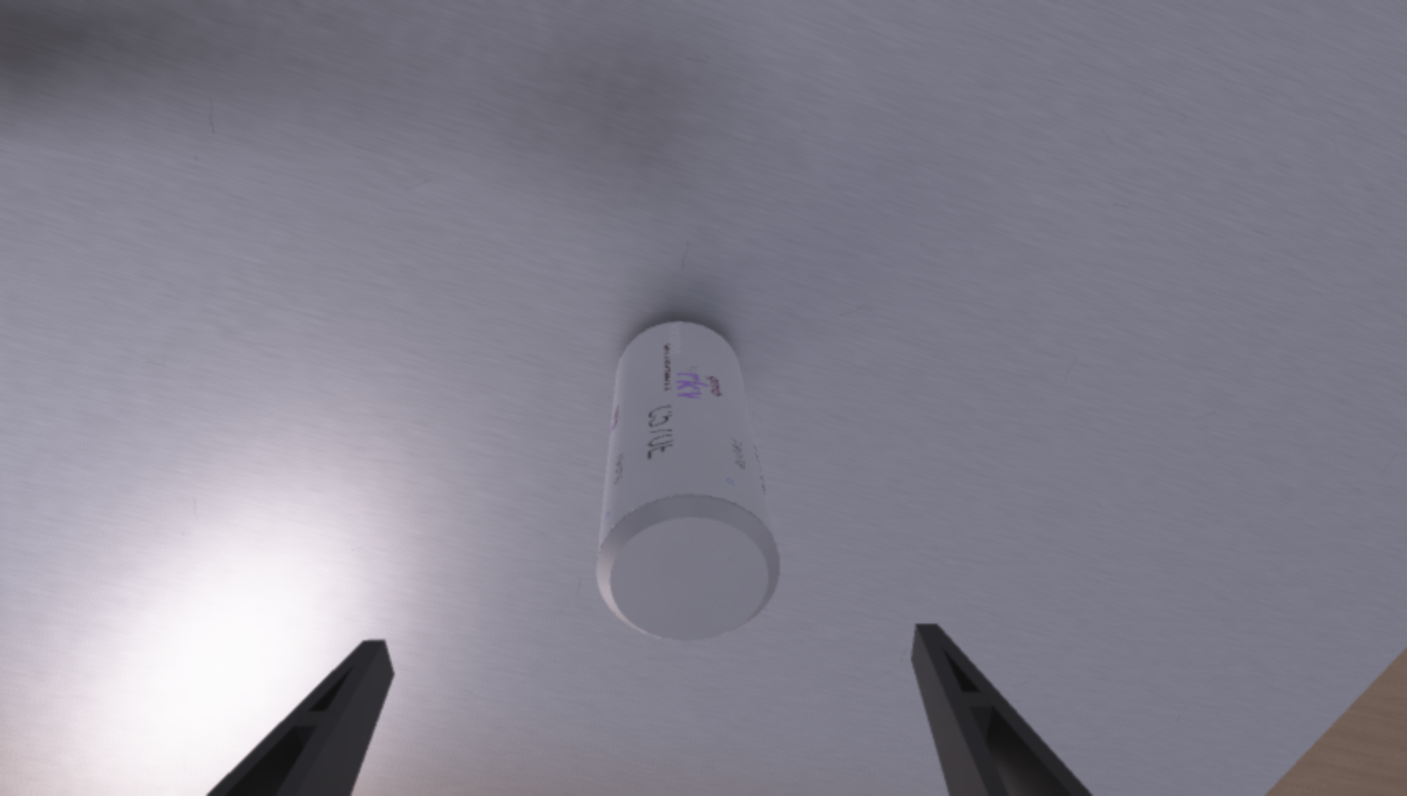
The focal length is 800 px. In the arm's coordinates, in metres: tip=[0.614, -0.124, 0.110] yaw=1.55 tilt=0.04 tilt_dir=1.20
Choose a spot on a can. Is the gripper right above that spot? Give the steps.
Can: at (684, 491)
Spot straight below the gripper: (655, 272)
Gap right in the picture ≈ 0.007 m
Gap up in the picture ≈ -0.021 m
Picture right, in the arm's axes = (cos(yaw), sin(yaw)) = (cos(1.55), sin(1.55)) = (0.021, 1.000)
Picture up, in the arm's axes = (-sin(yaw), cos(yaw)) = (-1.000, 0.021)
Move = gap right × picture right + gap up × picture up = 0.007 × (0.021, 1.000) + (-0.021) × (-1.000, 0.021) = (0.021, 0.007) m
Goal = tip + move = (0.614, -0.124) + (0.021, 0.007) = (0.635, -0.117) m
Distance to move = √(0.021² + 0.007²) = 0.022 m
Lined up (within 0.02 m)? 0.022 ≥ 0.02, so no
